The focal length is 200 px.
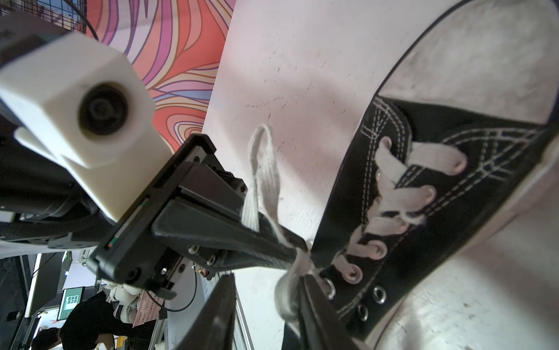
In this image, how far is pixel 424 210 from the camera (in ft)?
0.30

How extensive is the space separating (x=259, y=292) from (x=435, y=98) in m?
0.26

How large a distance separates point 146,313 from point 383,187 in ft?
2.93

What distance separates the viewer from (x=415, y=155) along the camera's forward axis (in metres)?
0.09

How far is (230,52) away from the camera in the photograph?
0.46 m

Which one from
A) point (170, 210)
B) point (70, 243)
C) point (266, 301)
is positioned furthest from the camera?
point (266, 301)

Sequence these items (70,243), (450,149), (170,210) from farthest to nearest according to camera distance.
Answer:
(70,243) > (170,210) > (450,149)

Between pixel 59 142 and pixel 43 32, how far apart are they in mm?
34

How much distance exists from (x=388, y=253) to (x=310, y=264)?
0.126ft

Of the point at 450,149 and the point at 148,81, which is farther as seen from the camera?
the point at 148,81

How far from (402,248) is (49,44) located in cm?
15.8

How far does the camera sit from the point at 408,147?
0.327ft

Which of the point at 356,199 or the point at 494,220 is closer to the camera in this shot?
the point at 494,220

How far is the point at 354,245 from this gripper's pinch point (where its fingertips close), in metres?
0.05

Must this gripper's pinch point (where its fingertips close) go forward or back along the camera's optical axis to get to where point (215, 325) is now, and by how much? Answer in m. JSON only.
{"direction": "back", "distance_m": 0.030}

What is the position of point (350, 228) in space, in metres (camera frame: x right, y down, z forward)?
(0.055, 0.034, 0.133)

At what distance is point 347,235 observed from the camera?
0.13m

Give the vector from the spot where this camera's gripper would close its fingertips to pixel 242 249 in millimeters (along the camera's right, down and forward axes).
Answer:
(-15, -13, 11)

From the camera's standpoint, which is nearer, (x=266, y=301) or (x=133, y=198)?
(x=133, y=198)

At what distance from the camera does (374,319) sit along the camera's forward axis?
0.325 feet

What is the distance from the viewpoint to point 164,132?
600 mm

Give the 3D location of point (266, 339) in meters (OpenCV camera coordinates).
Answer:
(-0.004, 0.188, 0.238)

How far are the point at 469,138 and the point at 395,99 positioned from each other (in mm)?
41

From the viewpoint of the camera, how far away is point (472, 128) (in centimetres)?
8.0

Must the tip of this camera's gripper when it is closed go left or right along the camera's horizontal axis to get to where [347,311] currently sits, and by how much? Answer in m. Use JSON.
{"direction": "right", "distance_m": 0.037}

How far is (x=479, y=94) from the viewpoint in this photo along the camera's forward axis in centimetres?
8.0

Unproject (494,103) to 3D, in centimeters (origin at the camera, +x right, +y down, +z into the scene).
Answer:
(8.8, -2.6, 7.7)
